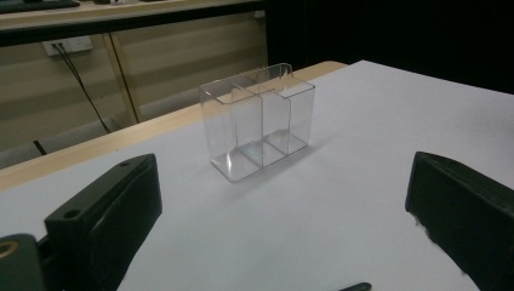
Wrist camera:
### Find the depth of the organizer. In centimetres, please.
About 26.5 cm from the camera.

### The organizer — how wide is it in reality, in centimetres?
About 13.2 cm, judging by the image.

